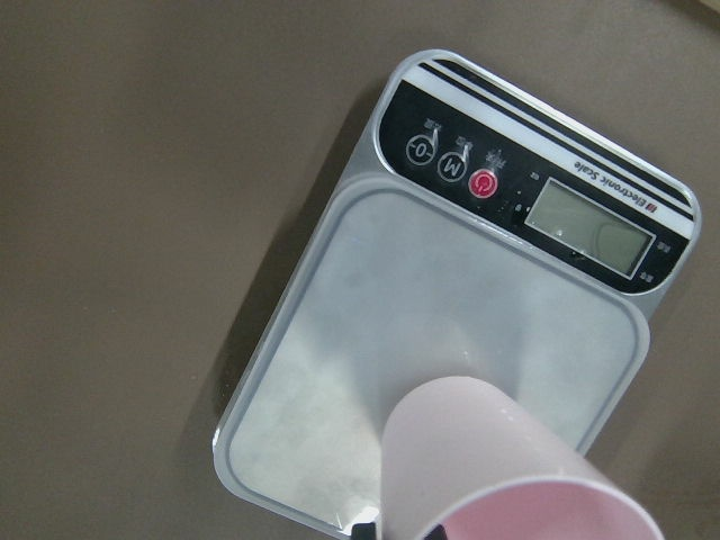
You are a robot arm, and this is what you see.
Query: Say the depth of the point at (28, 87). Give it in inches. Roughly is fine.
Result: 9 inches
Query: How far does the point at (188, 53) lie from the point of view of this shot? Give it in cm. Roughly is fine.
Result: 22 centimeters
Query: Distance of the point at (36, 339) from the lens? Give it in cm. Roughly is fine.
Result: 24 centimeters
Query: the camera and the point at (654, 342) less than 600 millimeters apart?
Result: yep
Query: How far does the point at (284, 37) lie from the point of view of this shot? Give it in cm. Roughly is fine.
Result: 22 centimeters
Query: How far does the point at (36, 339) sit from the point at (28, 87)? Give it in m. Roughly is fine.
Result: 0.11 meters
